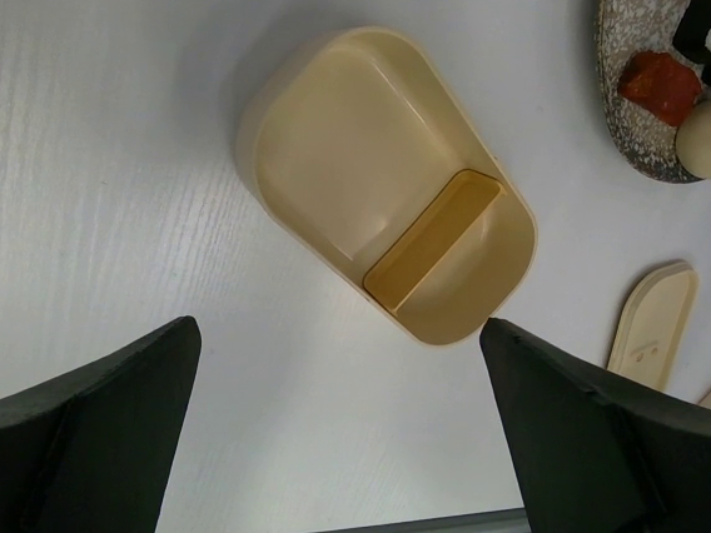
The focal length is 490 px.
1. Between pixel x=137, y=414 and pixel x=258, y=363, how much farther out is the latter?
approximately 19.3 centimeters
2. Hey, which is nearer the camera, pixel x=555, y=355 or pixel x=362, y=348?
pixel x=555, y=355
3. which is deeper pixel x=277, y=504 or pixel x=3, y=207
pixel x=277, y=504
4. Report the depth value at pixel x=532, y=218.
approximately 28.8 centimeters
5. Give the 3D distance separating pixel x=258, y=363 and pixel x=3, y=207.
approximately 15.4 centimeters
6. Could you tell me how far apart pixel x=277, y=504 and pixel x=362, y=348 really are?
approximately 13.5 centimeters
